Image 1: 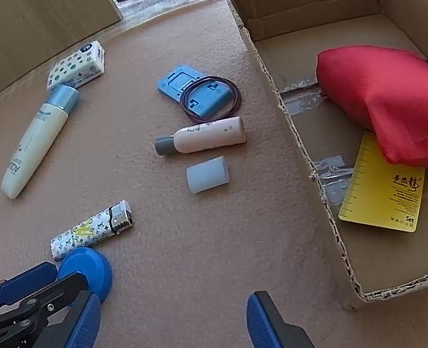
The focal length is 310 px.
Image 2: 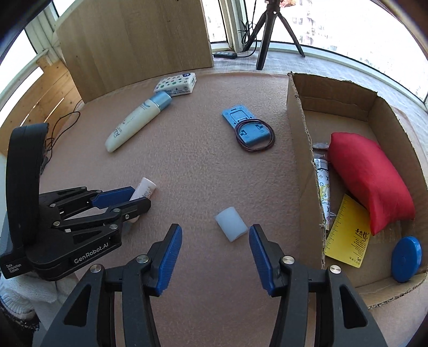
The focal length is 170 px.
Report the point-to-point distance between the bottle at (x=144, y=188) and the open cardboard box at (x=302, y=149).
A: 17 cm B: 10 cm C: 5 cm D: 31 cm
A
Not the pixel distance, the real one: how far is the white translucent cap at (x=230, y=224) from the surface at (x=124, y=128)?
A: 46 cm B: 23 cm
B
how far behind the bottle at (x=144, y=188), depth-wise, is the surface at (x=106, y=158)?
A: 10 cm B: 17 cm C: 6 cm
C
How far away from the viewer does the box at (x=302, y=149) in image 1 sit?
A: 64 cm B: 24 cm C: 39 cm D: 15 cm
D
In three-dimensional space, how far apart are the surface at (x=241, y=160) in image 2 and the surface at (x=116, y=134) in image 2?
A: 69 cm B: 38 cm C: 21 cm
C
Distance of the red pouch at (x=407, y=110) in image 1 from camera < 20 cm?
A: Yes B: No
A
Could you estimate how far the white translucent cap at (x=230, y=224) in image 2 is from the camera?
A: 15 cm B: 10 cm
A
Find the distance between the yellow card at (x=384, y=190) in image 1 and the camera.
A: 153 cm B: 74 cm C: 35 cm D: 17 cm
D
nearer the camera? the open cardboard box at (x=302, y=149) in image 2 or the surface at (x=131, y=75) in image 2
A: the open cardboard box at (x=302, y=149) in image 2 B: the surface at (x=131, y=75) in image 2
A
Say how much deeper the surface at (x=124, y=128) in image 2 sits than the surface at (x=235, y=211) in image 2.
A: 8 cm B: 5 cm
A
